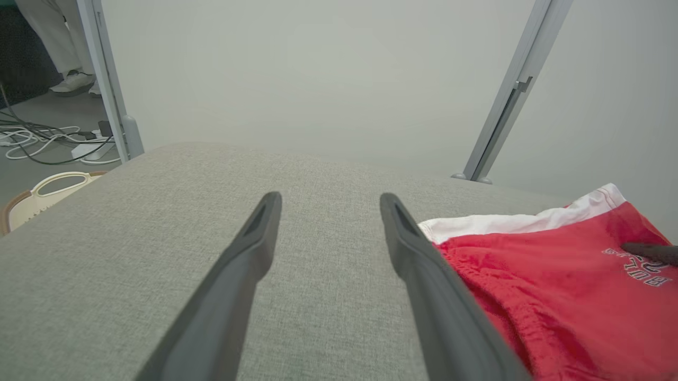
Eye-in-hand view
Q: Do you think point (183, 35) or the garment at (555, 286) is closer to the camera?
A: The garment at (555, 286).
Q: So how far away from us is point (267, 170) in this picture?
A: 35.6 cm.
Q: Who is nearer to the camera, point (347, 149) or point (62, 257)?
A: Point (62, 257).
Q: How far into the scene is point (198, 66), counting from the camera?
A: 67.2 cm.
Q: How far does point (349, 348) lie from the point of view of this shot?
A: 16.6 cm.
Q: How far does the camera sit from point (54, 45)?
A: 137.4 cm.
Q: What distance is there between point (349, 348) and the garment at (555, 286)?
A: 20.2 cm.
